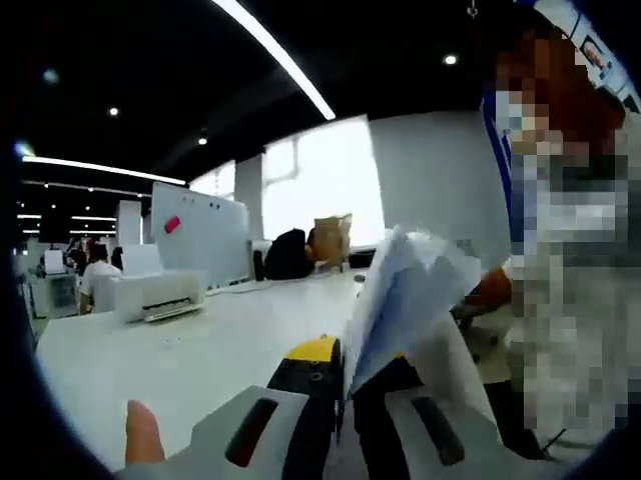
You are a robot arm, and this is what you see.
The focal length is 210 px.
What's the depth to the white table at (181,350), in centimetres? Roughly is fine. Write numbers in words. Thirty-one centimetres.
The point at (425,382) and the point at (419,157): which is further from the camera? The point at (419,157).
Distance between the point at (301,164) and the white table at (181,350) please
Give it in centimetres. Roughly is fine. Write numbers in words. Two hundred ninety-two centimetres.
